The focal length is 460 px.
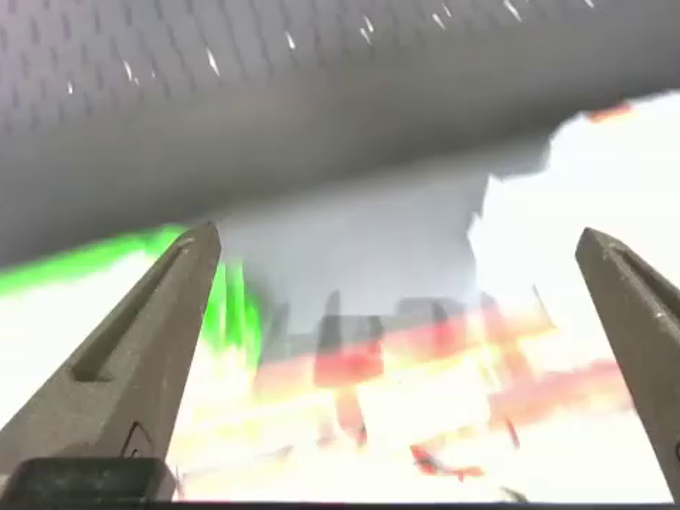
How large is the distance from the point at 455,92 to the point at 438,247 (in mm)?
166

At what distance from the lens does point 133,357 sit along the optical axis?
80mm

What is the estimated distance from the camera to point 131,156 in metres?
0.449

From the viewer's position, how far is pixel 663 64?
0.430 m

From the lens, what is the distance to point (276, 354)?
32.9cm

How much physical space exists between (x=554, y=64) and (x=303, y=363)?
36.6 cm

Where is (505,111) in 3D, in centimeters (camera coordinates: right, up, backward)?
(14.7, 12.8, -41.3)

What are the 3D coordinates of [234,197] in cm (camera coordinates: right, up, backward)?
(-9.0, 4.9, -40.8)

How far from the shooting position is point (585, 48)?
0.450 metres

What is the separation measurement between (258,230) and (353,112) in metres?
0.146

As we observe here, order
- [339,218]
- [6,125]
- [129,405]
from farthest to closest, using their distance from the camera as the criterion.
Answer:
[6,125] > [339,218] > [129,405]

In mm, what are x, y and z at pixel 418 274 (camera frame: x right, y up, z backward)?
(59, -14, -346)

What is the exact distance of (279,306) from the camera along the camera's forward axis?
348mm

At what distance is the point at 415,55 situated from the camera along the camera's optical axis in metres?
0.462

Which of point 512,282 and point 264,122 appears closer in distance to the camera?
point 512,282

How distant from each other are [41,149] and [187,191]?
0.168 meters

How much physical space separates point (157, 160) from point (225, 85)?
0.101 meters

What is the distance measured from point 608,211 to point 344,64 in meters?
0.281

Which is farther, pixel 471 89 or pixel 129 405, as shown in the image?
pixel 471 89

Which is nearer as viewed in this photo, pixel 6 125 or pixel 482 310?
pixel 482 310

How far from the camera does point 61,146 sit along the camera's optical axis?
0.466 meters

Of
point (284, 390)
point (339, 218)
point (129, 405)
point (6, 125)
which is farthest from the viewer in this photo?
point (6, 125)

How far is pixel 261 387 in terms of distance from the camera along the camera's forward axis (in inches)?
12.61
